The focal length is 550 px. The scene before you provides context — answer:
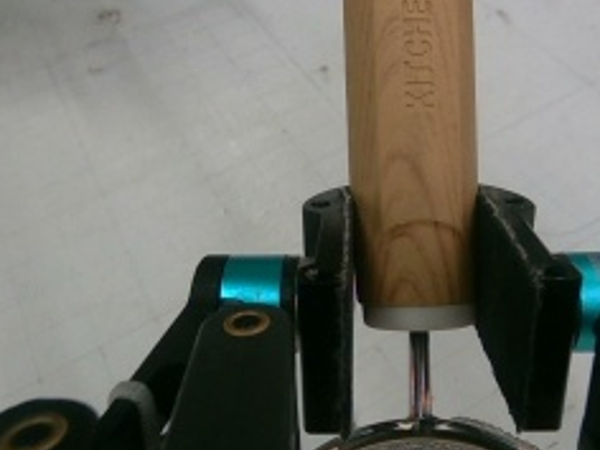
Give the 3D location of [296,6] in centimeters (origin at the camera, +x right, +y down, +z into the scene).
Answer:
(-0.2, -14.1, 35.5)

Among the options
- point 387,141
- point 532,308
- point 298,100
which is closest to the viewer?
point 532,308

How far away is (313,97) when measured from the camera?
11.91 inches

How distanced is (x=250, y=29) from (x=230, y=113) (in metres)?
0.075

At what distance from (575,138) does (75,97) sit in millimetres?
274

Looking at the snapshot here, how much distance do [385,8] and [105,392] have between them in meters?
0.182

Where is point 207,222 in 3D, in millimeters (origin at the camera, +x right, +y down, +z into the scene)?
(-42, -1, 261)

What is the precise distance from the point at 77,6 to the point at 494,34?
0.902ft

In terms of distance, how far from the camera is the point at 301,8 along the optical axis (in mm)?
353

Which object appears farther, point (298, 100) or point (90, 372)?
point (298, 100)

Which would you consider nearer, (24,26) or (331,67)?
(331,67)

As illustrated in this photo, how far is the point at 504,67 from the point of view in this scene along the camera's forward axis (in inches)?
11.78

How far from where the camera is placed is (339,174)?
26.9 cm

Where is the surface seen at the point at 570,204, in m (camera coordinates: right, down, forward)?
(0.124, -0.009, 0.241)

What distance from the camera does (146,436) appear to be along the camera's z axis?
6.9 cm

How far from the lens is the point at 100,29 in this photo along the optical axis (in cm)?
36.4

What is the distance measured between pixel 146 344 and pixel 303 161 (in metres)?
0.112

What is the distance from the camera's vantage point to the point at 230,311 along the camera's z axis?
0.072 metres

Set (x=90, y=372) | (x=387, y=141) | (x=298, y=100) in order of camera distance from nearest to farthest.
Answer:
(x=387, y=141), (x=90, y=372), (x=298, y=100)

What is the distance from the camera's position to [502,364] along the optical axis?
0.284 ft

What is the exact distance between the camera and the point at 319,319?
0.077m

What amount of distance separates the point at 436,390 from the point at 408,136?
133 millimetres
